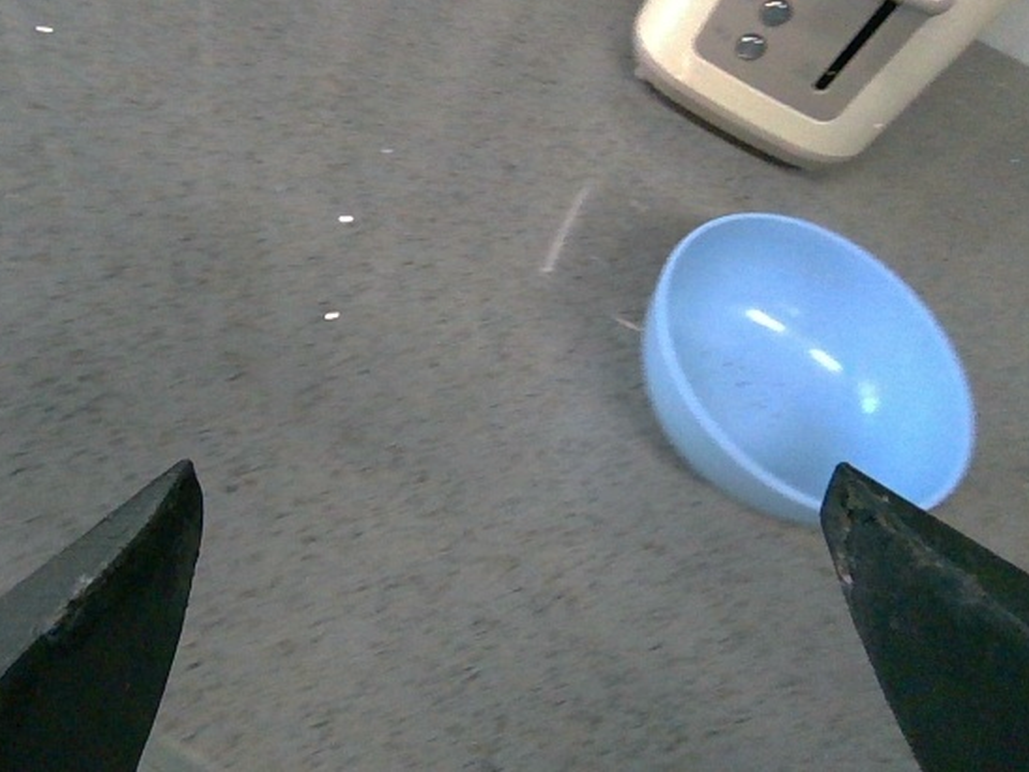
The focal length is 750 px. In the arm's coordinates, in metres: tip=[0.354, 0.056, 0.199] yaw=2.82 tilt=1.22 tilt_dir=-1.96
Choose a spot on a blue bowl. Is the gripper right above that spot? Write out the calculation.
Blue bowl: pixel (795, 357)
Going straight down, the gripper lands at: (339, 745)
Offset right in the picture ≈ 0.195 m
Offset up in the picture ≈ 0.167 m
Picture right, in the arm's axes = (cos(yaw), sin(yaw)) = (cos(2.82), sin(2.82)) = (-0.949, 0.316)
Picture up, in the arm's axes = (-sin(yaw), cos(yaw)) = (-0.316, -0.949)
Move = offset right × picture right + offset up × picture up = 0.195 × (-0.949, 0.316) + 0.167 × (-0.316, -0.949) = (-0.238, -0.097) m
New position = tip + move = (0.354, 0.056) + (-0.238, -0.097) = (0.116, -0.041) m
Distance to move = √((-0.238)² + (-0.097)²) = 0.257 m
Lined up (within 0.02 m)? 0.257 ≥ 0.02, so no
